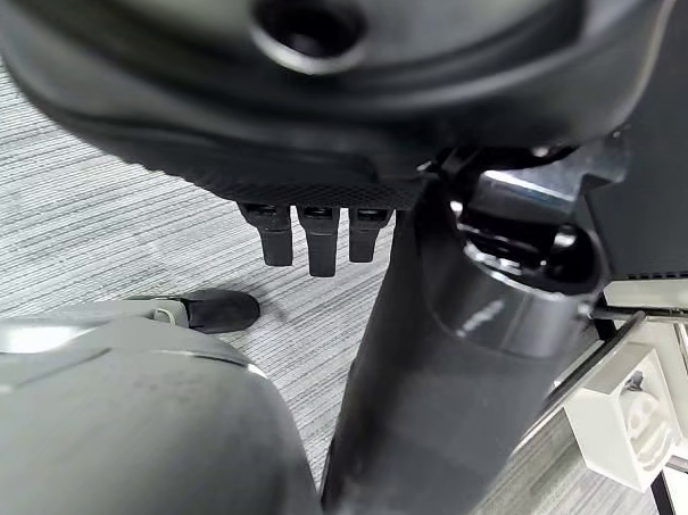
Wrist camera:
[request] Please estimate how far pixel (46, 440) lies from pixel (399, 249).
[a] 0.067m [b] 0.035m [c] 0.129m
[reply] c
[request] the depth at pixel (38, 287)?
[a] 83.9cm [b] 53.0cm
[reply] b
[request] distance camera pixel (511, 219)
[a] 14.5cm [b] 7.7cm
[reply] b
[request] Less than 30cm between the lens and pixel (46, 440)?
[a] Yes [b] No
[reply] a
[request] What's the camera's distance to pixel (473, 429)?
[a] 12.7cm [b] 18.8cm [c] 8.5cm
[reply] c
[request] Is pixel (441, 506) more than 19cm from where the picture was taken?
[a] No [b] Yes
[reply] a
